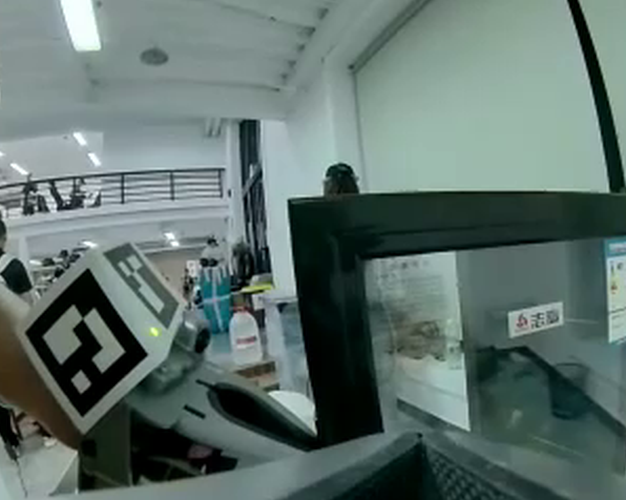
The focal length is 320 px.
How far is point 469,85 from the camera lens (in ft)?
4.470

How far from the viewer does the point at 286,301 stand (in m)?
2.145

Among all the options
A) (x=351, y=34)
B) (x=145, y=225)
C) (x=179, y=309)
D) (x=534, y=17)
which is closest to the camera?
(x=179, y=309)

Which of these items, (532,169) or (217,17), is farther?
(217,17)

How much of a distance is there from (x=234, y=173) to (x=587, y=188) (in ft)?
24.862

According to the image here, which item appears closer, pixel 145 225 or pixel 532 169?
pixel 532 169

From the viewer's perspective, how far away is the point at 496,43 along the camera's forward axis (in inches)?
46.37

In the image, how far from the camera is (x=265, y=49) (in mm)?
2678

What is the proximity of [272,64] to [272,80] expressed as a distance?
26.7cm

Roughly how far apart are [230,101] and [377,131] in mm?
1833

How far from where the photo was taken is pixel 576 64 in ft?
2.745

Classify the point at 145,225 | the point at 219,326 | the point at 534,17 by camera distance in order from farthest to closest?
the point at 145,225 > the point at 219,326 > the point at 534,17

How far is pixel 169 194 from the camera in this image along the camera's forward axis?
7.752m

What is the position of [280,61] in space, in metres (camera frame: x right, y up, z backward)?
(-0.386, 1.755, -2.905)

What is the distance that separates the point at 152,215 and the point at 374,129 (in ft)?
22.437

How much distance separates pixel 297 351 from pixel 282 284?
77.02 inches

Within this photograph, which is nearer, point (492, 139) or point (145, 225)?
point (492, 139)

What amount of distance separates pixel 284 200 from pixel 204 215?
4.871 m

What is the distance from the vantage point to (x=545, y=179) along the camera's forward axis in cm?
102.3

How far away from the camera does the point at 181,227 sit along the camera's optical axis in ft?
25.501

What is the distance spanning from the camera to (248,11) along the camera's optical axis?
217.6 centimetres

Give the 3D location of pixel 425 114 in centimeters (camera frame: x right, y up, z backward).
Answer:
(60.4, 79.9, -168.9)

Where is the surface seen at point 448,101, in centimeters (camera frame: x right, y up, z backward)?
(66.8, 80.8, -150.5)
